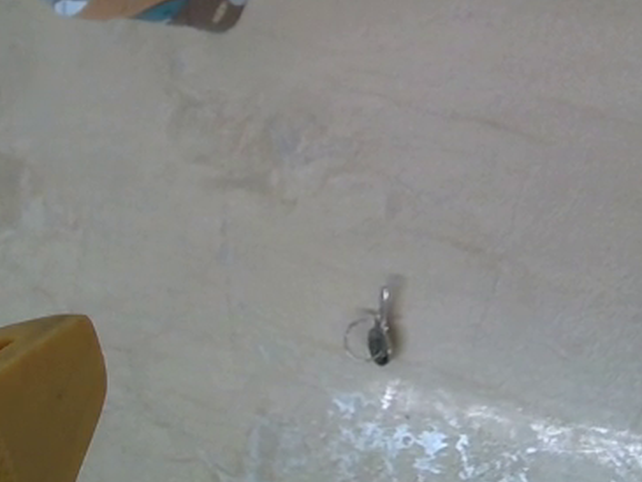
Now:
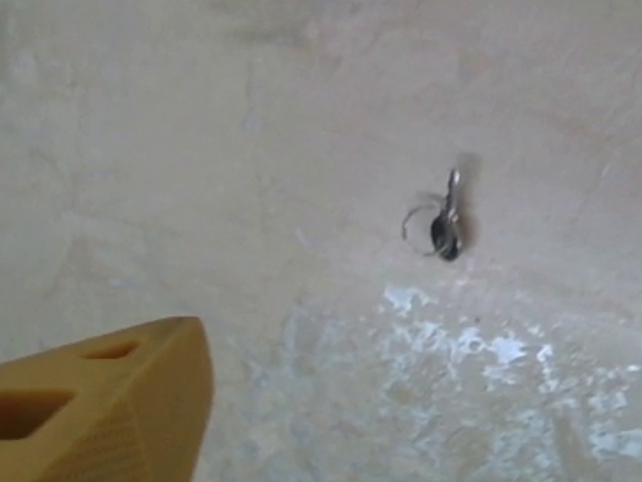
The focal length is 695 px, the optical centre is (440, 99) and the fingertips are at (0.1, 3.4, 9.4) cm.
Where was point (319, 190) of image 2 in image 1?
[278, 311]
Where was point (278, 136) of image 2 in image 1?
[246, 266]
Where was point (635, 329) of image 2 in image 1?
[530, 415]
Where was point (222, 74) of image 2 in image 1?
[202, 215]
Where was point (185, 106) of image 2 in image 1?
[171, 243]
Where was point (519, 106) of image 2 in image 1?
[433, 234]
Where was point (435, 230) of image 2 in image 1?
[370, 339]
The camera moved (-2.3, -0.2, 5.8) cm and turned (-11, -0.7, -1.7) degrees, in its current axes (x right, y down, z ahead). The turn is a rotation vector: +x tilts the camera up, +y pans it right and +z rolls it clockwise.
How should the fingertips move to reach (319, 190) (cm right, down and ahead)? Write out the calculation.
Same point in image 1: (278, 311)
Lens distortion: small
Without the rotation = (278, 311) rotated by (11, 0.7, 1.7) degrees = (289, 167)
Shift in x = 289 - 319 = -30 px
Pixels from centre = 289 - 440 = -151 px
Depth = (focal length * move right - pixels from centre * move ahead) / shift = (695 * (-2.3) - (-151) * 5.8) / (-30) = (-1598.5 - (-875.8)) / (-30) = -722.7 / (-30) = 24.1 cm
Right of the camera = (x - centre x) * depth / focal length = (319 - 440) * 24.1 / 695 = -4.2 cm
Down from the camera = (y - centre y) * depth / focal length = (190 - 99) * 24.1 / 695 = 3.2 cm
From the fingertips = (right, down, depth) - fingertips = (-4.2, 3.2, 24.1) - (0.1, 3.4, 9.4) = (-4.3, -0.2, 14.7) cm
Between the fingers? no
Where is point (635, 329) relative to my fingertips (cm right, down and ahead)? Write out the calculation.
Same point in image 1: (530, 415)
Lens distortion: small
Without the rotation = (530, 415) rotated by (11, 0.7, 1.7) degrees = (526, 268)
Shift in x = 526 - 635 = -109 px
Pixels from centre = 526 - 440 = 86 px
Depth = (focal length * move right - pixels from centre * move ahead) / shift = (695 * (-2.3) - 86 * 5.8) / (-109) = (-1598.5 - 498.8) / (-109) = -2097.3 / (-109) = 19.2 cm
Right of the camera = (x - centre x) * depth / focal length = (635 - 440) * 19.2 / 695 = 5.4 cm
Down from the camera = (y - centre y) * depth / focal length = (329 - 99) * 19.2 / 695 = 6.4 cm
From the fingertips = (right, down, depth) - fingertips = (5.4, 6.4, 19.2) - (0.1, 3.4, 9.4) = (5.3, 3.0, 9.8) cm
Between the fingers? no
